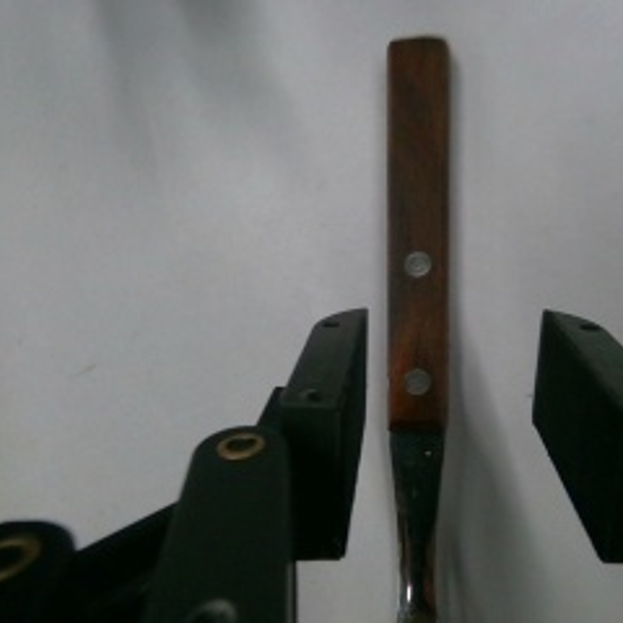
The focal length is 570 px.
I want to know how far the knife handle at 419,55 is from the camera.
around 14.8cm
